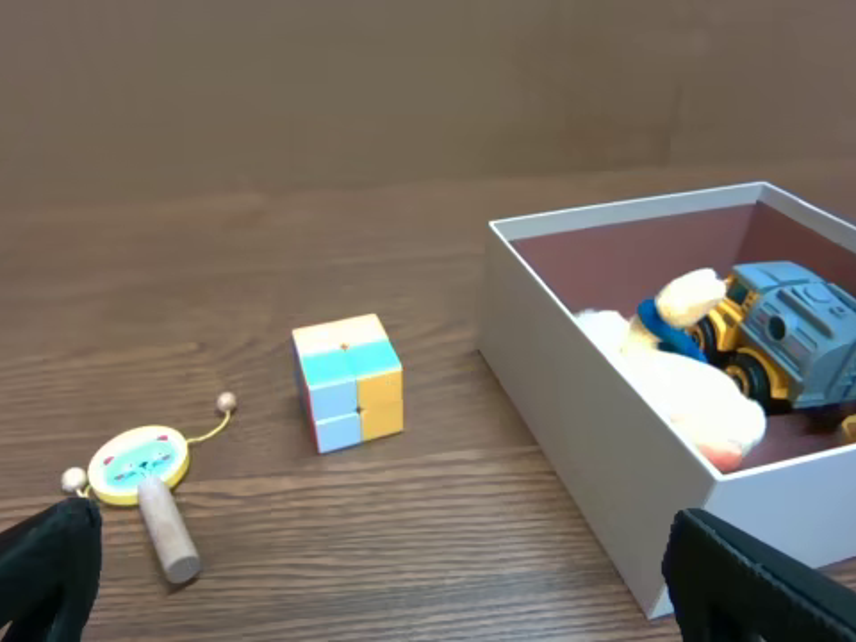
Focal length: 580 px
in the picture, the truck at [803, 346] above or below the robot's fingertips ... Above.
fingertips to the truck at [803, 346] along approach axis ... 18.1 cm.
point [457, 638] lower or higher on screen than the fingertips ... Lower.
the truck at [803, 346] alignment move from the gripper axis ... Right: 20.6 cm, down: 6.5 cm.
